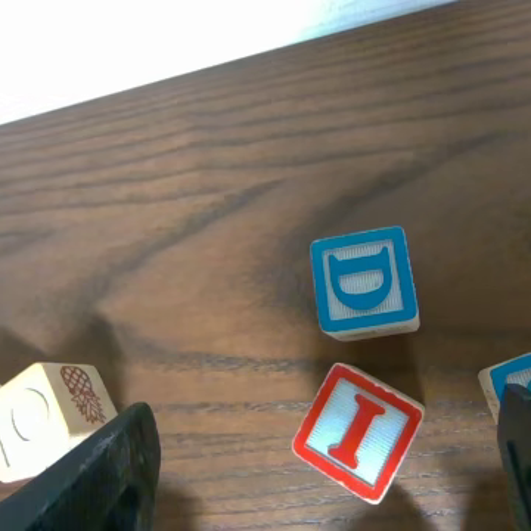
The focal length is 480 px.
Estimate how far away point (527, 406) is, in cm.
8.6
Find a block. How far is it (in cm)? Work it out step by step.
Pixel: (359, 427)
Edge pixels: (332, 478), (383, 383)
Size in the image = sqrt((383 - 332)**2 + (478 - 383)**2) = 108 px
Actual size ~ 3.1 cm
Distance from the camera = focal length * actual size / size in the image = 480 * 3.1 / 108 = 13.8 cm
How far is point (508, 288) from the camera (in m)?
0.167
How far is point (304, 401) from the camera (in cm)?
17.3
